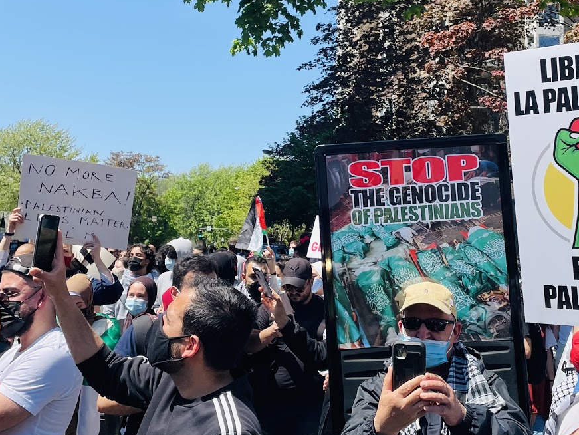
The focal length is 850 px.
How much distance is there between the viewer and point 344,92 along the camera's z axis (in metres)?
24.6

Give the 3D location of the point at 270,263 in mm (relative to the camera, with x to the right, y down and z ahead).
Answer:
(-133, 323, 6164)

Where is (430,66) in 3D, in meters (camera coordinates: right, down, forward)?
(3.24, -3.46, 19.31)

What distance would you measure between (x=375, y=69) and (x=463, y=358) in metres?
20.4

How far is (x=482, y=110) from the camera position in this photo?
69.6ft

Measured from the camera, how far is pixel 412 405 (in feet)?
8.60

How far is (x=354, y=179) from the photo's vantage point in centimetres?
493

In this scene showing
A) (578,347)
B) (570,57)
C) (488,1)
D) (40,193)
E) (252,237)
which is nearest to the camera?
(570,57)

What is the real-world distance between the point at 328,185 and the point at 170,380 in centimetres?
193

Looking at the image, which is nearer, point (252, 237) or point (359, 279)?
point (359, 279)

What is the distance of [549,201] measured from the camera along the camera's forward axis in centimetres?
288

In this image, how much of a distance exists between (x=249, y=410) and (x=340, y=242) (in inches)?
76.5

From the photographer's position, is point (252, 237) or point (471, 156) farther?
point (252, 237)

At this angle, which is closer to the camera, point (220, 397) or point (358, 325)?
point (220, 397)

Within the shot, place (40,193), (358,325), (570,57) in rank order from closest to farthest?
(570,57)
(358,325)
(40,193)

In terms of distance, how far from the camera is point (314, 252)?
12017 mm

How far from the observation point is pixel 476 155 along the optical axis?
4.85m

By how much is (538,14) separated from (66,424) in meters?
17.0

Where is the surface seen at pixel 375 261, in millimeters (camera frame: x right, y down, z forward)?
(496, 252, 4872)

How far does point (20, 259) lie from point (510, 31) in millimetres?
15215

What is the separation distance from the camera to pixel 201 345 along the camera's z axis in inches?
124

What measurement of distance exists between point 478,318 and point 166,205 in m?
65.9

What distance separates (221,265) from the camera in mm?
6574
